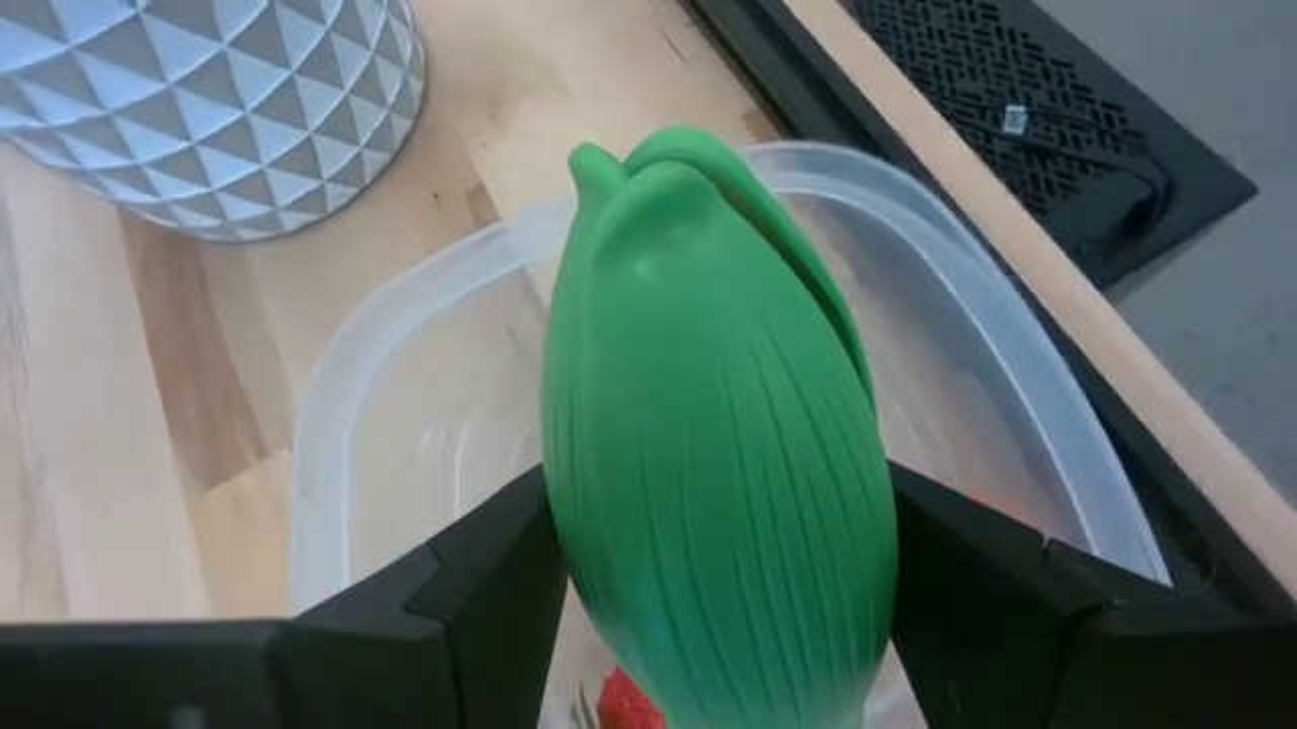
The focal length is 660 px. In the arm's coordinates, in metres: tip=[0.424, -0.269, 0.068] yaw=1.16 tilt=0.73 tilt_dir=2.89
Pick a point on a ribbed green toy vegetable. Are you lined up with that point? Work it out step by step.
Ribbed green toy vegetable: at (714, 406)
Going straight down, the gripper lands at: (714, 482)
Offset right in the image ≈ 0.002 m
Offset up in the image ≈ 0.000 m
Image right, in the arm's axes = (cos(yaw), sin(yaw)) = (cos(1.16), sin(1.16)) = (0.399, 0.917)
Image up, in the arm's axes = (-sin(yaw), cos(yaw)) = (-0.917, 0.399)
Move = offset right × image right + offset up × image up = 0.002 × (0.399, 0.917) + 0.000 × (-0.917, 0.399) = (0.001, 0.002) m
Goal = tip + move = (0.424, -0.269) + (0.001, 0.002) = (0.425, -0.267) m
Distance to move = √(0.001² + 0.002²) = 0.002 m
Lined up (within 0.02 m)? 0.002 < 0.02, so yes
